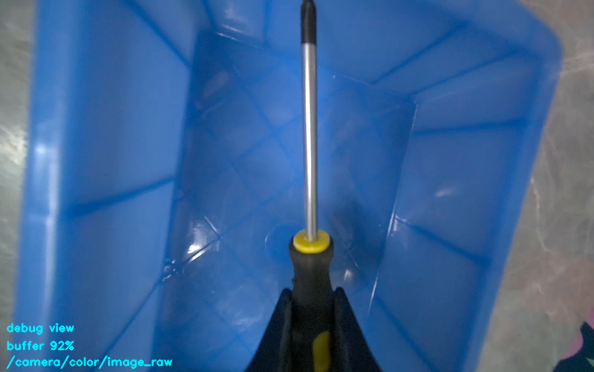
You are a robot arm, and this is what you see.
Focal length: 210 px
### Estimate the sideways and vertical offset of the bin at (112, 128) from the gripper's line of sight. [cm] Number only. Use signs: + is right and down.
(-5.3, -7.4)

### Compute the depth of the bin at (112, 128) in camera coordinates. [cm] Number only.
5.6

